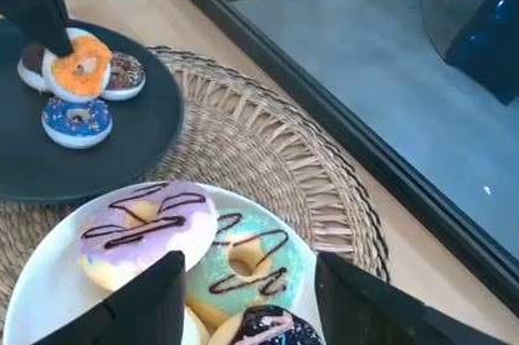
> The pink-striped donut at pixel <144, 229>: left or right of the hand?
a: left b: right
a: left
> Ignoring left-right and up-down, how far ahead of the fingers along the tool axis is the pink-striped donut at pixel <144, 229>?
a: 0.047 metres b: 0.100 metres
b: 0.100 metres
